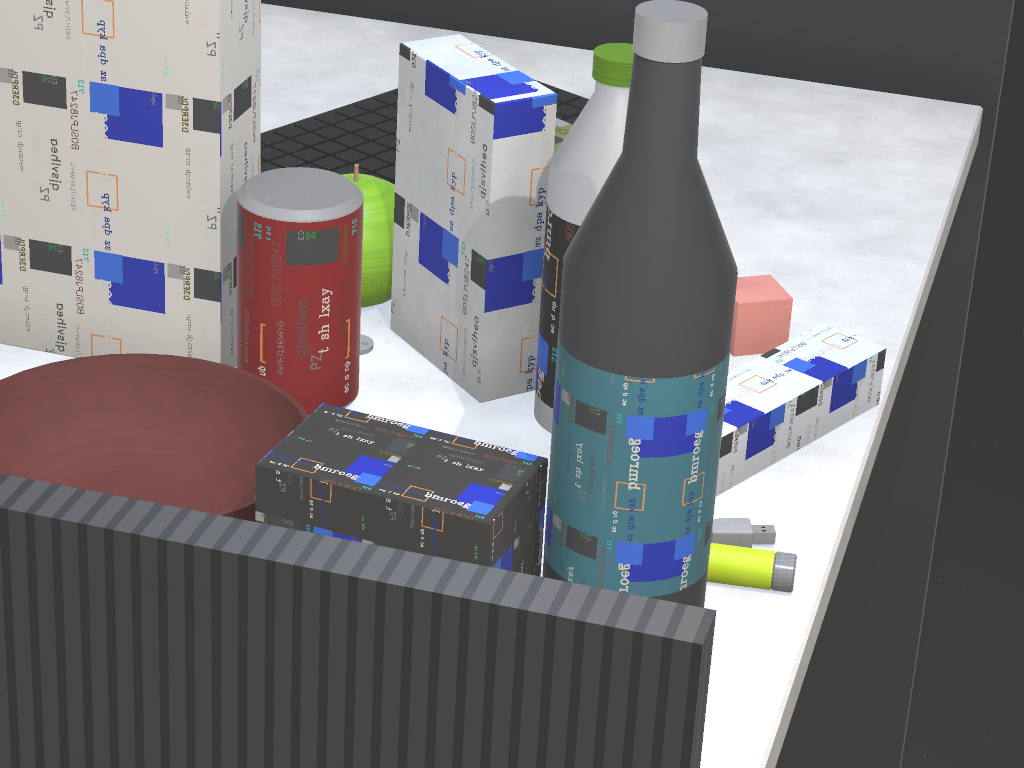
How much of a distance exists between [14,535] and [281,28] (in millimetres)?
1152

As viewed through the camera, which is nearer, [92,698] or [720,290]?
[92,698]

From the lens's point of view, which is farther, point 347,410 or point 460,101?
point 460,101

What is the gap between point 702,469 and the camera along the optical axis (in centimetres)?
110.4

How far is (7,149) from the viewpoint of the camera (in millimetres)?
1343

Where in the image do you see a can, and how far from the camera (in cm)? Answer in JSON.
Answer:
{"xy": [301, 283], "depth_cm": 129.6}

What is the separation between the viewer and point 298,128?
1667mm

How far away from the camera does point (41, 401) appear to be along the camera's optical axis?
4.183ft

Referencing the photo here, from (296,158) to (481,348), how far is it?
0.323 meters

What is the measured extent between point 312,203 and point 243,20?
105 mm

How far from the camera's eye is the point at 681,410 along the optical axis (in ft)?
3.543

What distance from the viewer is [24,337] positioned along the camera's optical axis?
1.393 metres

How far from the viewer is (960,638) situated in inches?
95.20

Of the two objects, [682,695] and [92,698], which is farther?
[92,698]

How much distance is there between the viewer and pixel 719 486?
1.284m

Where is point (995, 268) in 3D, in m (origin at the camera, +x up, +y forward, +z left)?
(0.148, 3.209, -0.620)

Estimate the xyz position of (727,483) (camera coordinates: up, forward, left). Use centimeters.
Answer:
(-5.1, 128.9, -11.1)

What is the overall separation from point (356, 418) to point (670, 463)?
0.546 feet

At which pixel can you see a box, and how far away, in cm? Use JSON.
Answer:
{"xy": [470, 213], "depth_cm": 133.1}
